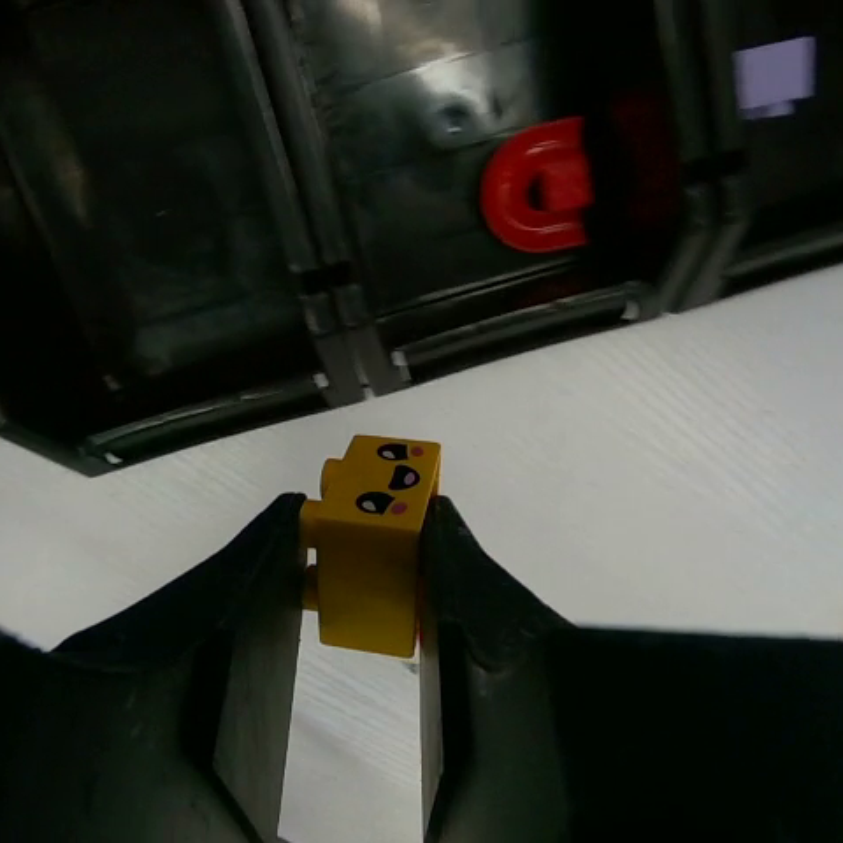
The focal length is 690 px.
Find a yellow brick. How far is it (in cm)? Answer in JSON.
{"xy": [374, 559], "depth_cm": 12.9}
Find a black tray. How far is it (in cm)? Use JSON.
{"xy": [338, 324], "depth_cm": 21.2}
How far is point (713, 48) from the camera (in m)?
0.189
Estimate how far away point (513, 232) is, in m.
0.266
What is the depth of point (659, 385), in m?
0.306
